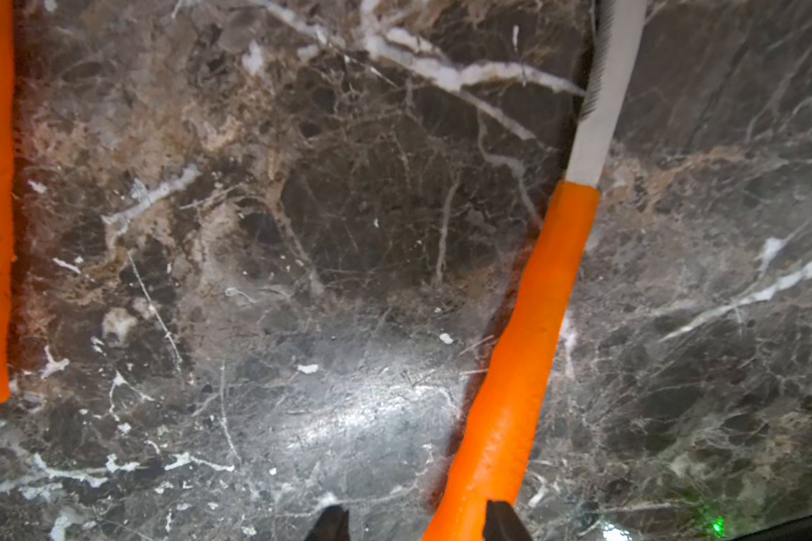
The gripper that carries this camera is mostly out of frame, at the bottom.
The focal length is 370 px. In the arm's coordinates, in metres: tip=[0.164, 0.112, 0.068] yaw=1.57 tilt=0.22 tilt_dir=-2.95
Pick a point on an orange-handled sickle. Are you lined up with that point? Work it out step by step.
Orange-handled sickle: pixel (488, 471)
Going straight down, the gripper lands at: (426, 401)
Offset right in the image ≈ 0.024 m
Offset up in the image ≈ -0.017 m
Image right, in the arm's axes = (cos(yaw), sin(yaw)) = (cos(1.57), sin(1.57)) = (0.001, 1.000)
Image up, in the arm's axes = (-sin(yaw), cos(yaw)) = (-1.000, 0.001)
Move = offset right × image right + offset up × image up = 0.024 × (0.001, 1.000) + (-0.017) × (-1.000, 0.001) = (0.017, 0.024) m
Target = tip + move = (0.164, 0.112) + (0.017, 0.024) = (0.181, 0.136) m
Length of the move = √(0.017² + 0.024²) = 0.029 m
Lined up (within 0.02 m)? 0.029 ≥ 0.02, so no
